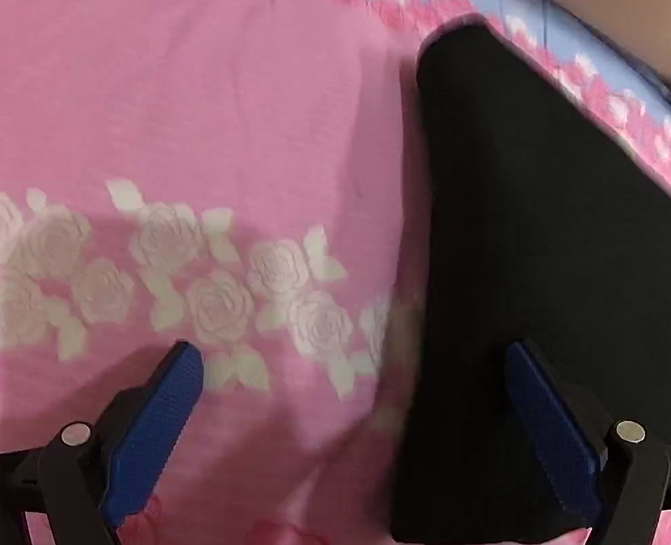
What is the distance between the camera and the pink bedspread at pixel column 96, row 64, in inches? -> 5.5
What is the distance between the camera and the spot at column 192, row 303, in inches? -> 4.9
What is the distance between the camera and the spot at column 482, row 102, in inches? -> 6.5
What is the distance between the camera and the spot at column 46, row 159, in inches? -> 4.7
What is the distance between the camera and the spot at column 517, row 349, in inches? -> 4.4
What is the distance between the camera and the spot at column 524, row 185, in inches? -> 5.8
